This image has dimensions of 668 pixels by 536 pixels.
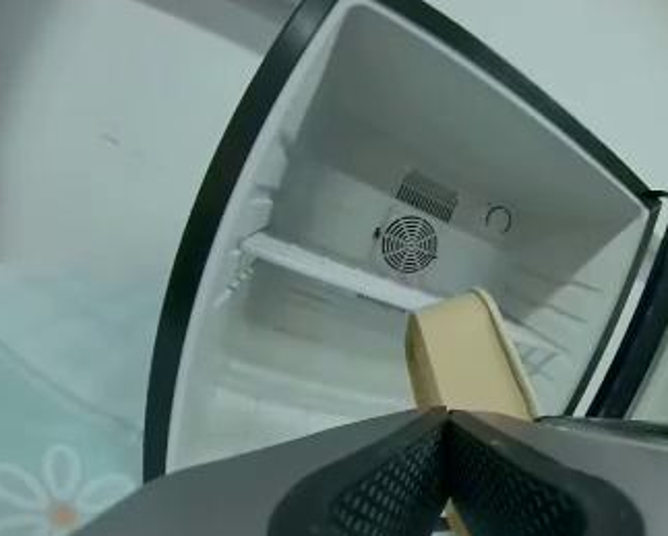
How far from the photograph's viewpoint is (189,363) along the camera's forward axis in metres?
0.240

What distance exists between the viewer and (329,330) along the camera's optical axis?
1.507 feet

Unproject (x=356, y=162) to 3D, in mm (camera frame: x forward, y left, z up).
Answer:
(409, -25, 140)

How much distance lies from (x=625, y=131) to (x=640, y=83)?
0.727ft

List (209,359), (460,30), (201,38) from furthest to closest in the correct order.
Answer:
1. (201,38)
2. (209,359)
3. (460,30)

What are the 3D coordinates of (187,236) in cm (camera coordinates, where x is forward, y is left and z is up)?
(22.0, 10.0, 2.0)

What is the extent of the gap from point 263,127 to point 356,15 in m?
0.106

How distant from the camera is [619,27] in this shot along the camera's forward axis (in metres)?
0.578

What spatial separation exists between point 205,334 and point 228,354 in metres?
0.188

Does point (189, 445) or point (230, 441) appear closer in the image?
point (189, 445)

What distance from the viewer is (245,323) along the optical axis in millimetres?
443

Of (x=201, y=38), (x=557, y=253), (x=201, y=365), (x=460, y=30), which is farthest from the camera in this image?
(x=201, y=38)

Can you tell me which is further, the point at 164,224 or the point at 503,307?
the point at 164,224

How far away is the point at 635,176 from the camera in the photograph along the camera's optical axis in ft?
0.706

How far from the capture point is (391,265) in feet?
1.425

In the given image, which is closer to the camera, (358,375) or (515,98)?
(515,98)

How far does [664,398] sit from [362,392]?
408 mm

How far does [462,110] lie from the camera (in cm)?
25.2

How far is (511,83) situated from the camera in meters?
0.196

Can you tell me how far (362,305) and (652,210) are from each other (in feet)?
1.314

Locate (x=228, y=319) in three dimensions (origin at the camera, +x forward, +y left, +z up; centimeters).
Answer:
(33.2, 10.7, -5.1)

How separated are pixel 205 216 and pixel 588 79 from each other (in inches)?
41.83

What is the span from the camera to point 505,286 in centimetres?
43.7
